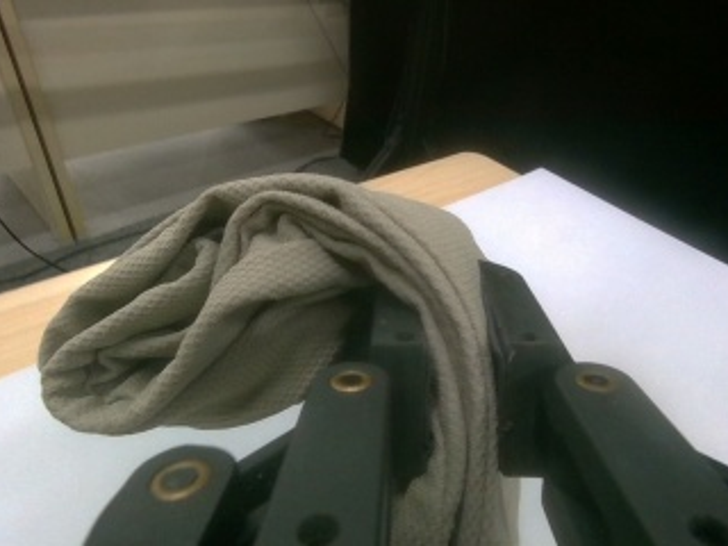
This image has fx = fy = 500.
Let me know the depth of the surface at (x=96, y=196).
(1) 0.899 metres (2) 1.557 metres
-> 2
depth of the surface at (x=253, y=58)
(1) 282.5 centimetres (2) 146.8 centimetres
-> 2
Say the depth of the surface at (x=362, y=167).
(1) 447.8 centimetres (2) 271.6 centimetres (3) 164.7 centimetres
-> 3
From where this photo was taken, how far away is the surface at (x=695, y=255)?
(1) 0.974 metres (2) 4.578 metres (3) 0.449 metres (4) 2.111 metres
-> 3
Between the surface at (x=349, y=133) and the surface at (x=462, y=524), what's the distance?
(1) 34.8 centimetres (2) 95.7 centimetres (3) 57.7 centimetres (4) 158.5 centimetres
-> 4
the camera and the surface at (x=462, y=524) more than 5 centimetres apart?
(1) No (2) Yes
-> 2
